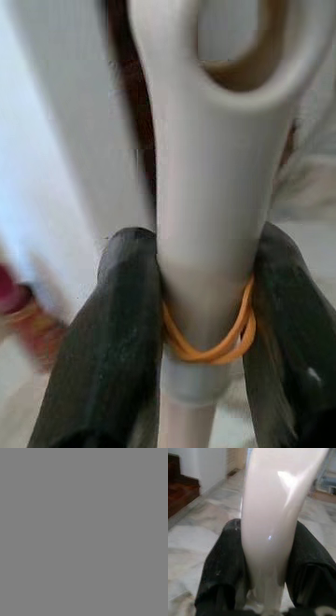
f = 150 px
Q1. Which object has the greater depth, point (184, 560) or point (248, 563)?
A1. point (184, 560)

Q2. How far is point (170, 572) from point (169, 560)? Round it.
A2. roughly 3 inches

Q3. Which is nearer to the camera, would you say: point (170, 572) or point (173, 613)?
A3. point (173, 613)

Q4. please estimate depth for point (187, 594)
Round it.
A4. roughly 32 inches

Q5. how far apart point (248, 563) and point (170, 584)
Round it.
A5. roughly 36 inches

